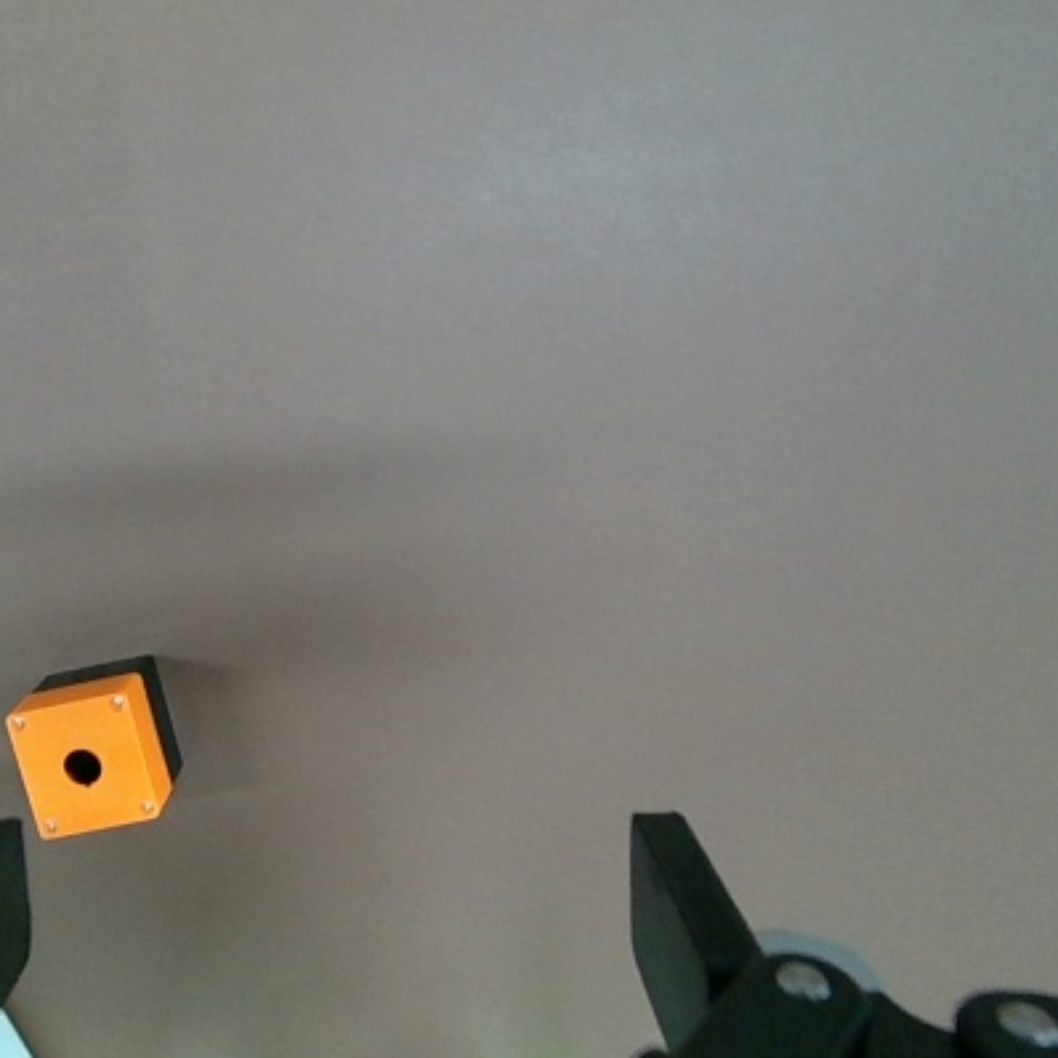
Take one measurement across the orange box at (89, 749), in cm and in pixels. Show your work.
Actual size ≈ 8.9 cm
Endpoints: (21, 768), (172, 728)
Size in the image = √((172 − 21)² + (768 − 728)²) = 156 px
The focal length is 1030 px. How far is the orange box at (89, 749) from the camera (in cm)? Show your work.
Distance from the camera = focal length × actual size ÷ size in the image = 1030 × 8.9 ÷ 156 = 58.8 cm
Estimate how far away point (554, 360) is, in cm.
60.3
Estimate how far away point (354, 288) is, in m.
0.599
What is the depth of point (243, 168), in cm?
58.9
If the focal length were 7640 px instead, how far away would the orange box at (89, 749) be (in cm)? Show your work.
Distance from the camera = focal length × actual size ÷ size in the image = 7640 × 8.9 ÷ 156 = 435.9 cm
